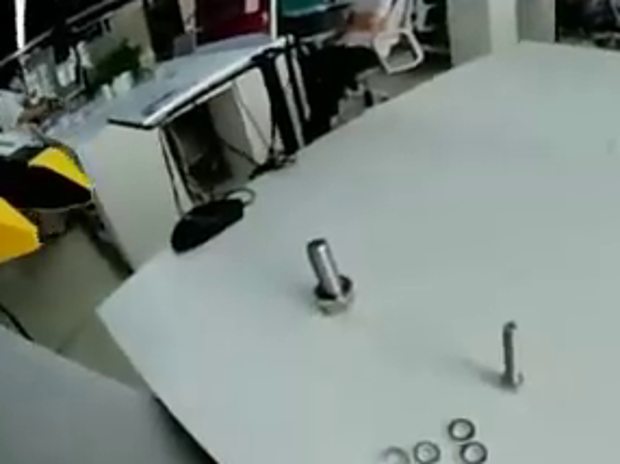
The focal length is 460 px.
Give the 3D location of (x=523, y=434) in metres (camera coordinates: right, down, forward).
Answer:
(0.128, 0.127, 0.243)

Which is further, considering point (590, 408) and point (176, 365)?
point (176, 365)

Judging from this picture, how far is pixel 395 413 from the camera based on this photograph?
0.295 meters

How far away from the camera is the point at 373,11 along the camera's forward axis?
8.106 feet

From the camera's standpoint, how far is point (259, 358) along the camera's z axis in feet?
1.275

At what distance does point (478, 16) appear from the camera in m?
3.147

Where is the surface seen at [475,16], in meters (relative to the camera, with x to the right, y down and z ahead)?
(1.119, -1.728, 3.159)

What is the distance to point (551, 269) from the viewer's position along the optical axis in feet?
1.164

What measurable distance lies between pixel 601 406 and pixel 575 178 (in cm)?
31.2

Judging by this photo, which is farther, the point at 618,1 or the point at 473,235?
the point at 618,1

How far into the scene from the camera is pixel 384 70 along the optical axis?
2.681 meters

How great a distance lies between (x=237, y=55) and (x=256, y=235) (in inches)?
13.66

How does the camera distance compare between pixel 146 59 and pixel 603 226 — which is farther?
pixel 146 59

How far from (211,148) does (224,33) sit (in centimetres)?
227.4

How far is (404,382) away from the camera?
12.32 inches

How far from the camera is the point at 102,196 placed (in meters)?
2.013

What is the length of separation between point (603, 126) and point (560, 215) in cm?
26.4
